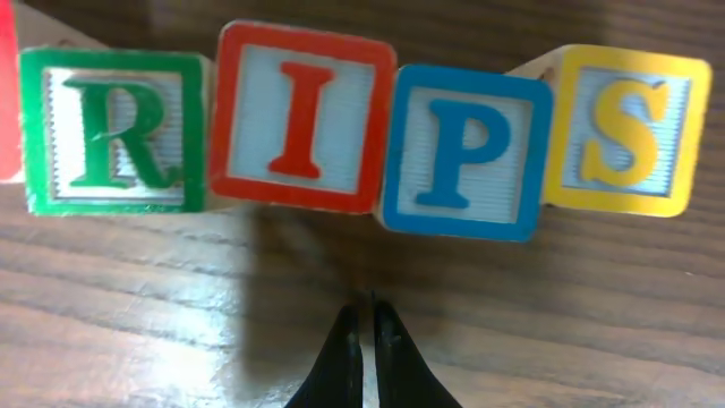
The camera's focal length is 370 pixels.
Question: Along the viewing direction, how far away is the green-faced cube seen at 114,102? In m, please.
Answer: 0.061 metres

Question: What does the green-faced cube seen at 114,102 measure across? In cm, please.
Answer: 3.0 centimetres

